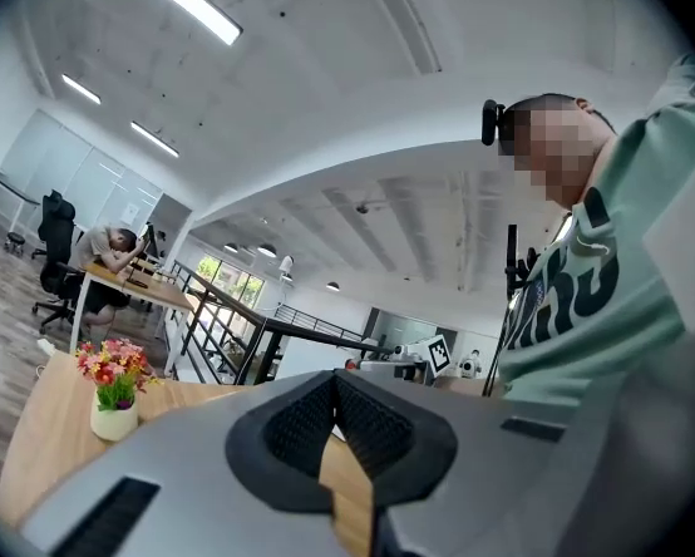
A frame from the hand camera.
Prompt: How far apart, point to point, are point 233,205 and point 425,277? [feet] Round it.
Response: approx. 19 ft

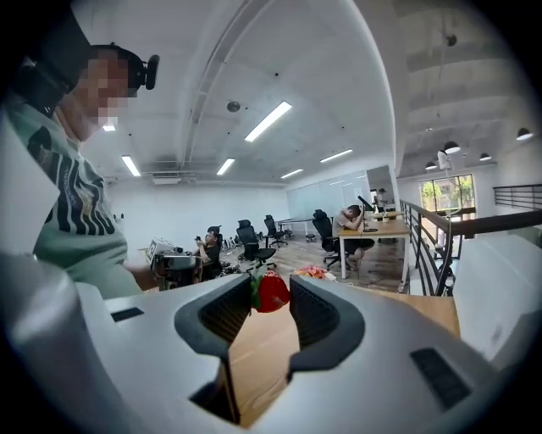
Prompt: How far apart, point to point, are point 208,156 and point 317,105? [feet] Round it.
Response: approx. 13 ft

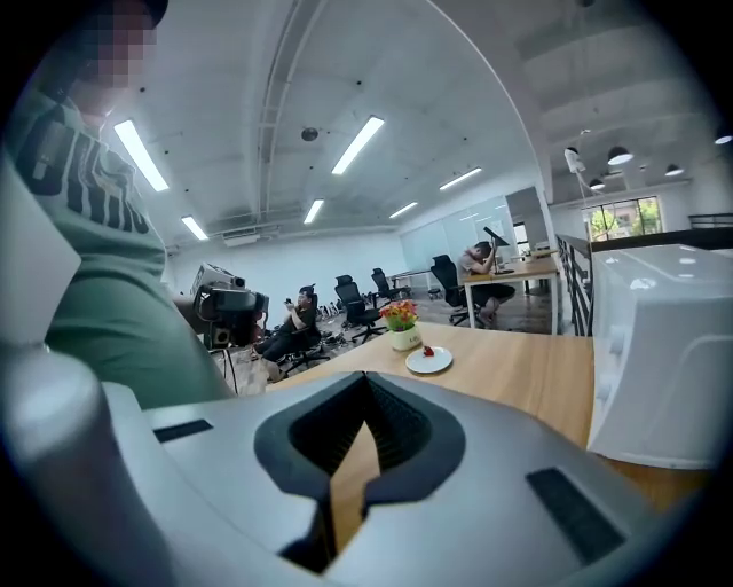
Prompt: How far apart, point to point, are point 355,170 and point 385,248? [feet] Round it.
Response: approx. 11 ft

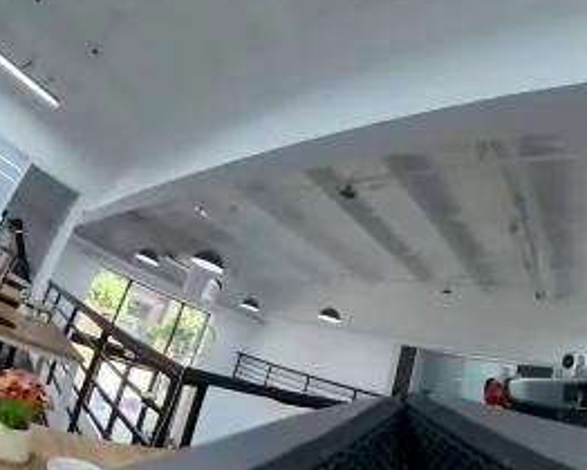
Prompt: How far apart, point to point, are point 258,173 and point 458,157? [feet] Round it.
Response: approx. 7 ft

